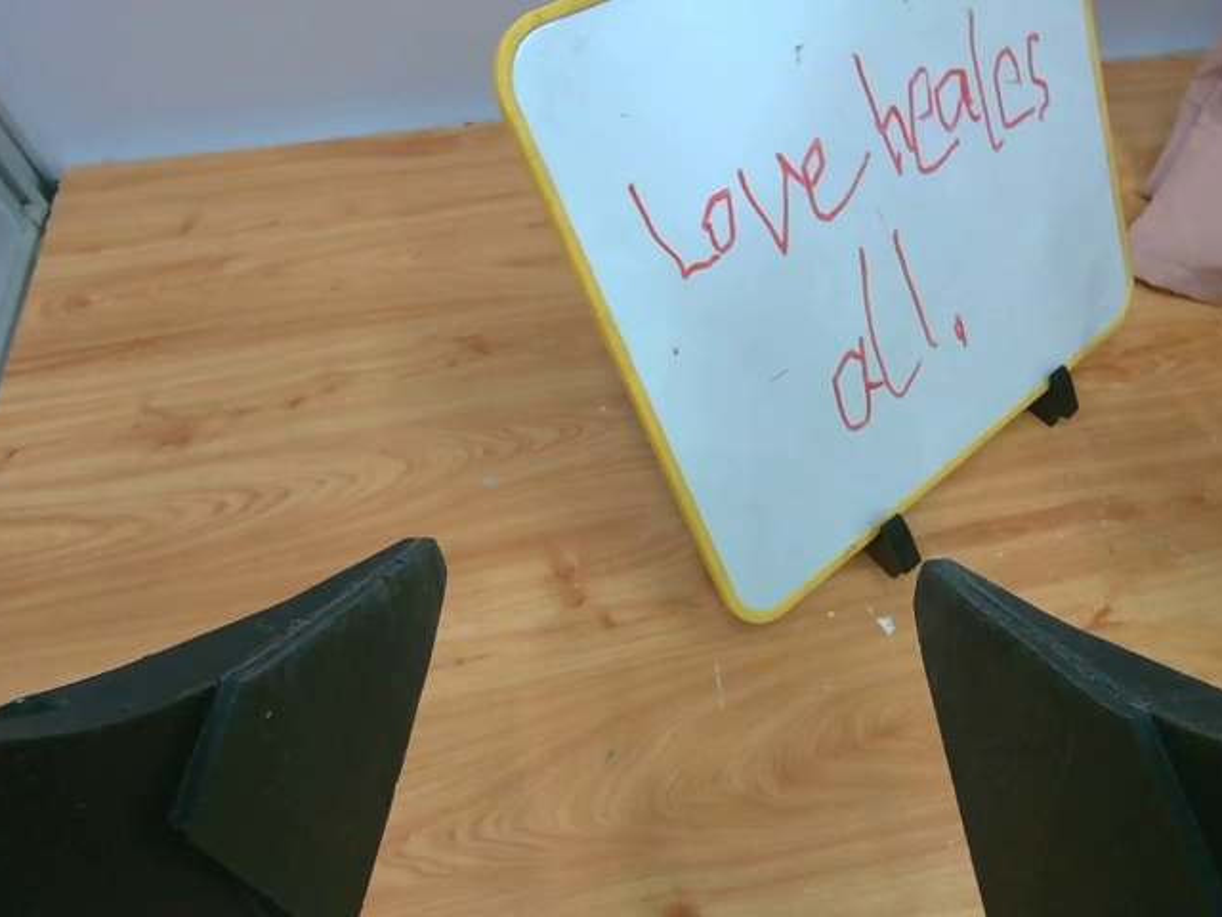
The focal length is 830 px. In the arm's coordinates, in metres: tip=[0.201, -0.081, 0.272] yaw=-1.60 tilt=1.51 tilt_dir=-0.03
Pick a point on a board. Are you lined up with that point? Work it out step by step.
Board: at (825, 170)
Spot straight below the gripper: (667, 865)
Offset right in the image ≈ 0.063 m
Offset up in the image ≈ 0.254 m
Image right, in the arm's axes = (cos(yaw), sin(yaw)) = (cos(-1.60), sin(-1.60)) = (-0.029, -1.000)
Image up, in the arm's axes = (-sin(yaw), cos(yaw)) = (1.000, -0.029)
Move = offset right × image right + offset up × image up = 0.063 × (-0.029, -1.000) + 0.254 × (1.000, -0.029) = (0.252, -0.070) m
Goal = tip + move = (0.201, -0.081) + (0.252, -0.070) = (0.453, -0.151) m
Distance to move = √(0.252² + (-0.070)²) = 0.262 m
Lined up (within 0.02 m)? 0.262 ≥ 0.02, so no
